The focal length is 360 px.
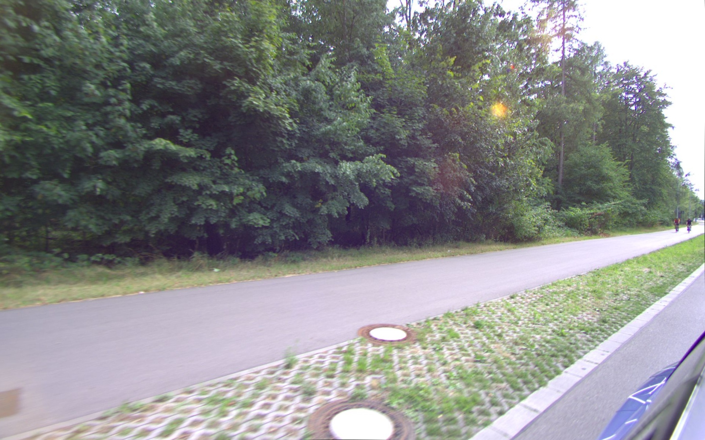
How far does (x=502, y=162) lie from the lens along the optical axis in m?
15.9

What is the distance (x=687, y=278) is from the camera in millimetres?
9131

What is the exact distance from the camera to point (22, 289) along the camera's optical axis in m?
6.03

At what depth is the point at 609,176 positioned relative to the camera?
97.5ft

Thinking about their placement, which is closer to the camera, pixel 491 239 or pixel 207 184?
pixel 207 184

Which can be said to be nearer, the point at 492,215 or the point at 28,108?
the point at 28,108

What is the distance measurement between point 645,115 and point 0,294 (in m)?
55.8

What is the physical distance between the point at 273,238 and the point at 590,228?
83.4 ft

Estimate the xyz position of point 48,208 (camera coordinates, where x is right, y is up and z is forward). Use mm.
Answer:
(-6622, 147, 8054)

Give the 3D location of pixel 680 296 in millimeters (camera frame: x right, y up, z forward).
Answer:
(6376, -1482, 6974)

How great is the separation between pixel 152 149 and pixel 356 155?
21.4ft

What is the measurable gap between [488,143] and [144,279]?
43.9 feet

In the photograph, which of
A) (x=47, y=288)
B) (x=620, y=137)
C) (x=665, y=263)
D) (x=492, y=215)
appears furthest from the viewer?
(x=620, y=137)

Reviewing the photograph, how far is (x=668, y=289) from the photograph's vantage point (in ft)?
24.9

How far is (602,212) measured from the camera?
90.0 feet

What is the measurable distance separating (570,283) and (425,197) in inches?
229

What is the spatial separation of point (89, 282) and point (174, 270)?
174 cm

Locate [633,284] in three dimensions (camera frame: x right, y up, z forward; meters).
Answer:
(6.21, -1.44, 7.92)

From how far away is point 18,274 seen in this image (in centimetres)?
684

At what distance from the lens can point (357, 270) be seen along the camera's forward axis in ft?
29.1

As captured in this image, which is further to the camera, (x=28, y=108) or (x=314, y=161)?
(x=314, y=161)

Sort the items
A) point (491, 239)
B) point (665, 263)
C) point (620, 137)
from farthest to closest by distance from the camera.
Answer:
point (620, 137), point (491, 239), point (665, 263)

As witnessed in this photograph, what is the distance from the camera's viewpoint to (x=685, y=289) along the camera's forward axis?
25.1 ft
